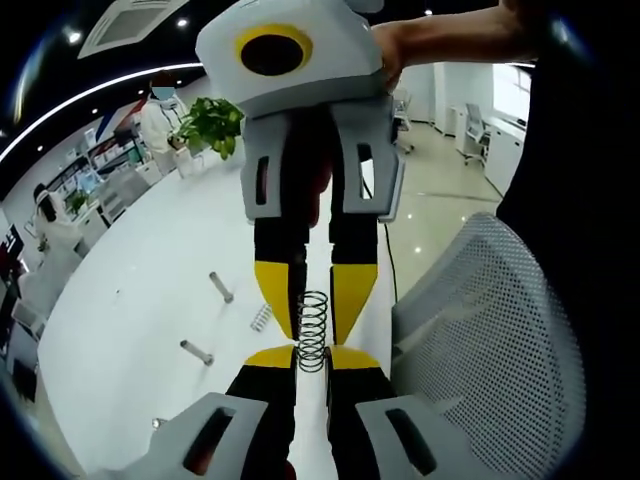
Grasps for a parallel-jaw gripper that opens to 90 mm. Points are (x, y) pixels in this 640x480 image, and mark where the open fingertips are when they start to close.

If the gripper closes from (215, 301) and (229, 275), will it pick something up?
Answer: Yes

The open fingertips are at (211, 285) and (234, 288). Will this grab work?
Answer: Yes

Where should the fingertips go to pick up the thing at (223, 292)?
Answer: [[218, 300], [224, 275]]

